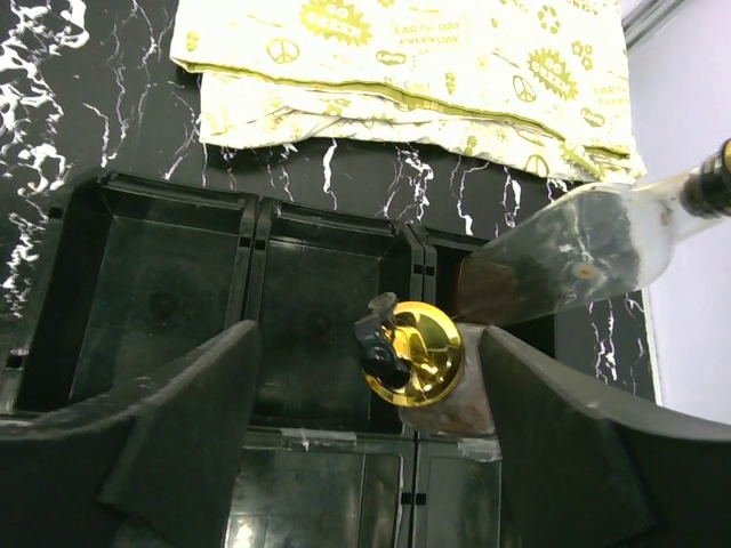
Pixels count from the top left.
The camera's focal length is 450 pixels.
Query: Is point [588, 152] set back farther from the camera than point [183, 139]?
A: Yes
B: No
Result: A
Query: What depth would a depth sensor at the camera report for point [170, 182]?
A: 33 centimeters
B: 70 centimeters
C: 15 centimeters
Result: A
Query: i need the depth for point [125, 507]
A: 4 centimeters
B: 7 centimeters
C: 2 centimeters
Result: B
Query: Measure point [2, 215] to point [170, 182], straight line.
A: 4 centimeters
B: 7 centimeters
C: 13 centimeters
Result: C
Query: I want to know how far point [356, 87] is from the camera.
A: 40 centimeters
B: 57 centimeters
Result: A
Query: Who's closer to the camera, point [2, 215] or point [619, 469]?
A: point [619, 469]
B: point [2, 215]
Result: A
